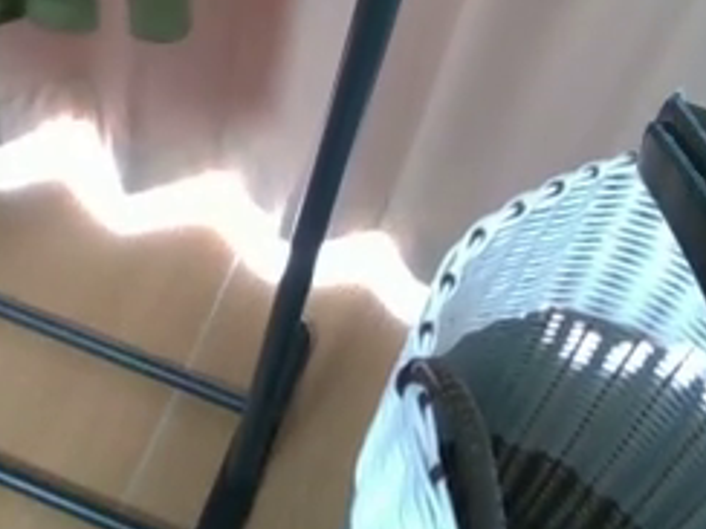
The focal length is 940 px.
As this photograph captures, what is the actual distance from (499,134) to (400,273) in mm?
202

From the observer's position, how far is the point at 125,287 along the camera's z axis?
3.149 ft

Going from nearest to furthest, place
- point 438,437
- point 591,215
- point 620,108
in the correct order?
point 438,437 → point 591,215 → point 620,108

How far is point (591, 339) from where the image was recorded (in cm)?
72.4

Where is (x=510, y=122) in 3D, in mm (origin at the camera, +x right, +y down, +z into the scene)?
(149, -137, 909)

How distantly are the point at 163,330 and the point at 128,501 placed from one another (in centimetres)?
17.5

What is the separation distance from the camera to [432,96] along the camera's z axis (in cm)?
89.9

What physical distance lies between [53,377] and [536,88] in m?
0.534

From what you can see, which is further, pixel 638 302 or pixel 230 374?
pixel 230 374

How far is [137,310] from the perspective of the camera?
95.0 cm

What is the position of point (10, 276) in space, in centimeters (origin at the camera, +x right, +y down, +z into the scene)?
(-35.4, 1.3, 93.6)

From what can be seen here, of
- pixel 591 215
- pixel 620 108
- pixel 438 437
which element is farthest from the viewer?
pixel 620 108

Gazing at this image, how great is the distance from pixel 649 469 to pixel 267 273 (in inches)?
17.14

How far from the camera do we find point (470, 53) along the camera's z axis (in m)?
0.849

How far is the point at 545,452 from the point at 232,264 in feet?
1.251

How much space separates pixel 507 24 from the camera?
0.821m

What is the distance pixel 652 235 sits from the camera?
647mm

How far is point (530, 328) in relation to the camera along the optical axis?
0.719m

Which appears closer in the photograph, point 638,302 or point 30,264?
point 638,302

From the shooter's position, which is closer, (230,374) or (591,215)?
(591,215)

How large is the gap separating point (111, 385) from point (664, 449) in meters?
0.493

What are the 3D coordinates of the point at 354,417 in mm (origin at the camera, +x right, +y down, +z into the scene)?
(-1, 149, 948)

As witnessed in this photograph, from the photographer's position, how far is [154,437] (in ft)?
2.914
